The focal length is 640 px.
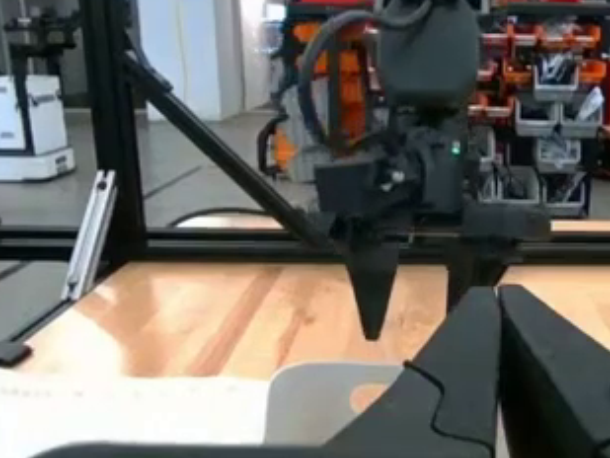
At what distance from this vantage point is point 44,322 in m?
0.61

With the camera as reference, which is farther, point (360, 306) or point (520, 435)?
point (360, 306)

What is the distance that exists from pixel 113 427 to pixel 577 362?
42.4 centimetres

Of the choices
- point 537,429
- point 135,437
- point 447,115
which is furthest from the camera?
point 135,437

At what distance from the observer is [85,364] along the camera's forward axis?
1.756ft

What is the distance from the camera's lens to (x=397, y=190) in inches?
15.24

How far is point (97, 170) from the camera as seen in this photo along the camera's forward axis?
0.73 metres

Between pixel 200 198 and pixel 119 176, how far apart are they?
2785 millimetres

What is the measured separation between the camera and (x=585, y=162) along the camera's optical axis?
2.06m

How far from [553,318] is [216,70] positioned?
5.16 metres

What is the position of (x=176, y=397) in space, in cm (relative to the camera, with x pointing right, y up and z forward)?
(-8.5, -11.7, 46.9)

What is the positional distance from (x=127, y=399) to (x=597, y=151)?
1982 mm

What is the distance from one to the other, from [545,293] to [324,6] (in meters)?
1.98

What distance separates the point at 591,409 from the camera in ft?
0.19

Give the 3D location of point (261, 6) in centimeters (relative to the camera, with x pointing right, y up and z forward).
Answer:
(-32.3, 176.9, 507.6)

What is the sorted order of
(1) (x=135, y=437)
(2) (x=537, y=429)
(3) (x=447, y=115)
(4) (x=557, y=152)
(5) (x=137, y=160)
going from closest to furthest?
(2) (x=537, y=429)
(3) (x=447, y=115)
(1) (x=135, y=437)
(5) (x=137, y=160)
(4) (x=557, y=152)

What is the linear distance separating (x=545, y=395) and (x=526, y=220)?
342 mm

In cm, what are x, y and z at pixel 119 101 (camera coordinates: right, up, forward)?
(-19.0, 13.6, 70.9)

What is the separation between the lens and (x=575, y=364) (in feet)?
0.23

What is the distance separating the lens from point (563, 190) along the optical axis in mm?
2108

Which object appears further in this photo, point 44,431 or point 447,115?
point 44,431

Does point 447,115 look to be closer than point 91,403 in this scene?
Yes

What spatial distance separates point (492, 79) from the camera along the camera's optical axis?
7.052 ft
